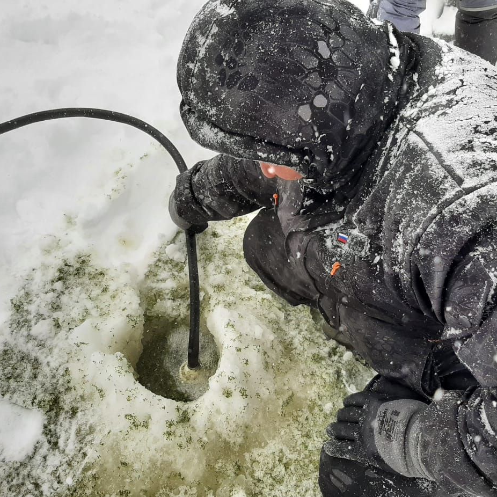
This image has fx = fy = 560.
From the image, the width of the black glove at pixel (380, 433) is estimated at 0.10 m.
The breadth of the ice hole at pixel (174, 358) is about 0.18 m.
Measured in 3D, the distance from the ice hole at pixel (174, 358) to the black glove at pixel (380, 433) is 0.50 m.
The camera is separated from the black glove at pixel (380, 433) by 0.79 m.
